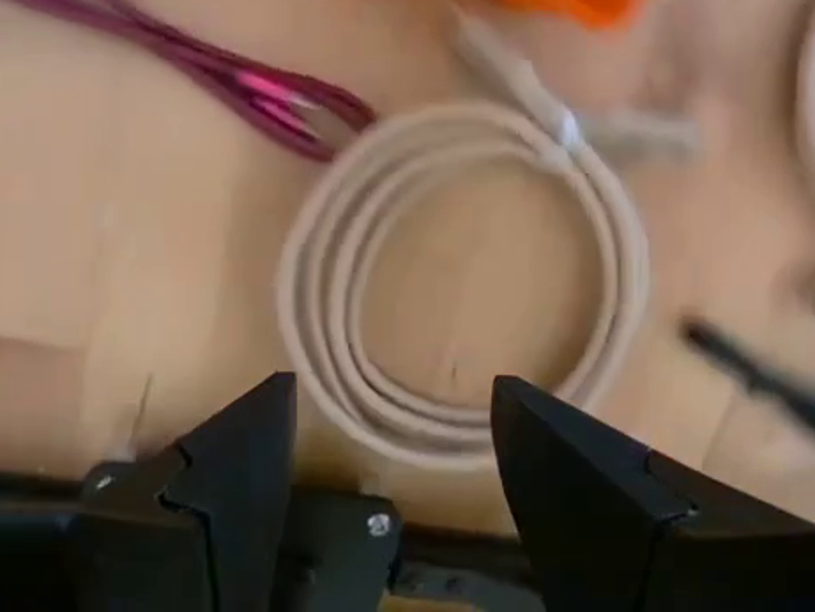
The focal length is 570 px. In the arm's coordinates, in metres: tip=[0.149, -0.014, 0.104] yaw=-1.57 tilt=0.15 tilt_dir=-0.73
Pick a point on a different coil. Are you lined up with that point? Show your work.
Different coil: at (465, 278)
Going straight down, the gripper lands at: (335, 278)
Offset right in the image ≈ 0.053 m
Offset up in the image ≈ -0.002 m
Image right, in the arm's axes = (cos(yaw), sin(yaw)) = (cos(-1.57), sin(-1.57)) = (0.001, -1.000)
Image up, in the arm's axes = (-sin(yaw), cos(yaw)) = (1.000, 0.001)
Move = offset right * image right + offset up * image up = 0.053 * (0.001, -1.000) + (-0.002) * (1.000, 0.001) = (-0.002, -0.053) m
Target = tip + move = (0.149, -0.014) + (-0.002, -0.053) = (0.147, -0.067) m
Length of the move = sqrt((-0.002)^2 + (-0.053)^2) = 0.053 m
Lined up (within 0.02 m)? 0.053 >= 0.02, so no
